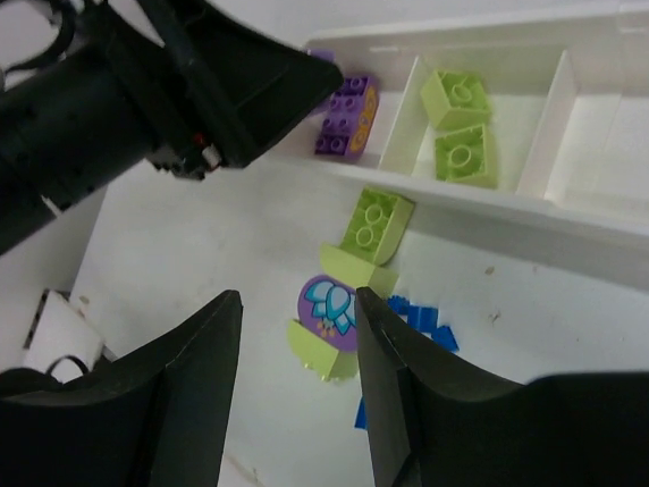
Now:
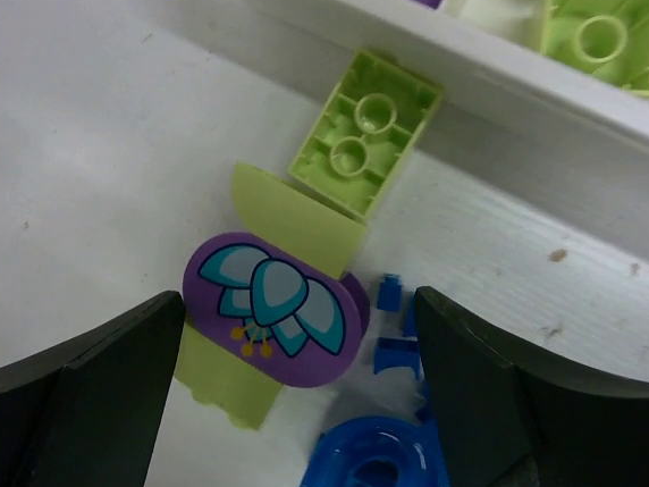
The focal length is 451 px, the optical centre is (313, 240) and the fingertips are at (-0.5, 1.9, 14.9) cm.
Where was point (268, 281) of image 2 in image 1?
[333, 297]
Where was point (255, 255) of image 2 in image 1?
[328, 285]
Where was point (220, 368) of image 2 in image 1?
[312, 345]
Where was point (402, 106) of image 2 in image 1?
[384, 207]
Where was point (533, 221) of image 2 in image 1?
[473, 255]
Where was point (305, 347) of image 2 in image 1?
[349, 329]
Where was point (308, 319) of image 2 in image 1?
[350, 314]
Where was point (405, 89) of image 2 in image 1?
[385, 199]
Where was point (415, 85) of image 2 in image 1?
[388, 197]
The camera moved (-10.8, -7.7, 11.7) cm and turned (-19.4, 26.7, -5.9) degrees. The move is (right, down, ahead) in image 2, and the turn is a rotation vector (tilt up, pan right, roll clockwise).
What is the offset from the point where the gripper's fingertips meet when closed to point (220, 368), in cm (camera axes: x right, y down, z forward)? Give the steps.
Match in image 1: (312, 345)
Lens distortion: small
Without the rotation = (312, 345) rotated by (19.4, -26.7, 5.9) degrees = (82, 178)
Disparity in y = 178 − 368 = -190 px
Pixels from centre = 178 − 240 = -62 px
Depth = (focal length × move down − pixels from centre × move ahead) / disparity = (451 × (-7.7) − (-62) × 11.7) / (-190) = (-3472.7 − (-725.4)) / (-190) = -2747.3 / (-190) = 14.5 cm
Right of the camera = (x − centre x) × depth / focal length = (220 − 313) × 14.5 / 451 = -3.0 cm
Down from the camera = (y − centre y) × depth / focal length = (368 − 240) × 14.5 / 451 = 4.1 cm
Offset = (right, down, depth) − fingertips = (-3.0, 4.1, 14.5) − (-0.5, 1.9, 14.9) = (-2.5, 2.2, -0.4) cm
Is that point where the fingertips would close? maybe
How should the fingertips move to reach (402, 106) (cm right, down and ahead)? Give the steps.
Match in image 1: (384, 207)
Lens distortion: small
Without the rotation = (384, 207) rotated by (19.4, -26.7, 5.9) degrees = (176, 33)
Disparity in x = 176 − 402 = -226 px
Pixels from centre = 176 − 313 = -137 px
Depth = (focal length × move right − pixels from centre × move ahead) / disparity = (451 × (-10.8) − (-137) × 11.7) / (-226) = (-4870.8 − (-1602.9)) / (-226) = -3267.9 / (-226) = 14.5 cm
Right of the camera = (x − centre x) × depth / focal length = (402 − 313) × 14.5 / 451 = 2.9 cm
Down from the camera = (y − centre y) × depth / focal length = (106 − 240) × 14.5 / 451 = -4.3 cm
Offset = (right, down, depth) − fingertips = (2.9, -4.3, 14.5) − (-0.5, 1.9, 14.9) = (3.4, -6.2, -0.4) cm
Is that point where the fingertips would close? no
